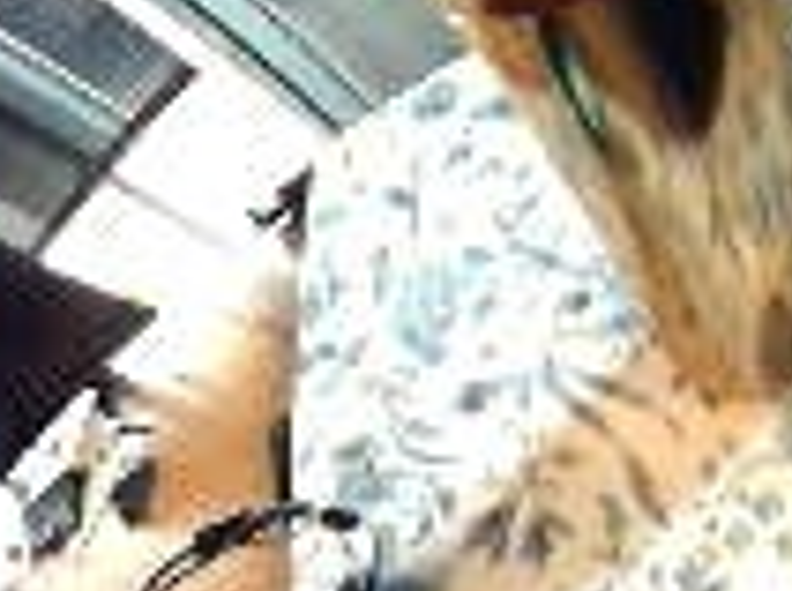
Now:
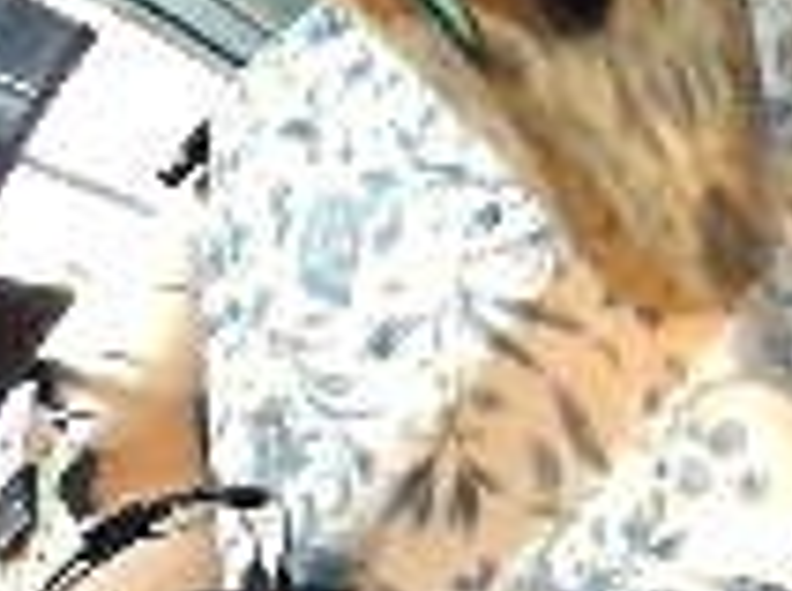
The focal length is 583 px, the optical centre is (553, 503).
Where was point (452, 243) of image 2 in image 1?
[541, 319]
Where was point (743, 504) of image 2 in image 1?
[778, 561]
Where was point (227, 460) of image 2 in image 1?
[308, 487]
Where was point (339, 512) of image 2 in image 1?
[419, 543]
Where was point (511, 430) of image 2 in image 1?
[584, 485]
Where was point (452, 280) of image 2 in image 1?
[539, 352]
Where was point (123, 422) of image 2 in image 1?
[189, 442]
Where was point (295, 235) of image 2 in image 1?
[392, 294]
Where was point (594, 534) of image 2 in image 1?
[650, 579]
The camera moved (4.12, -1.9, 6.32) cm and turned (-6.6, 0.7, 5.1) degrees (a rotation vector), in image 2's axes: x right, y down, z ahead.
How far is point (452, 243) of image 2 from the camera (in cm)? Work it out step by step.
Match in image 1: (541, 319)
Lens distortion: too large to triangulate
Depth by eye ≈ 40.2 cm
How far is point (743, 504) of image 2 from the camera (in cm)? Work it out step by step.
Match in image 1: (778, 561)
Lens distortion: too large to triangulate
Depth by eye ≈ 31.7 cm
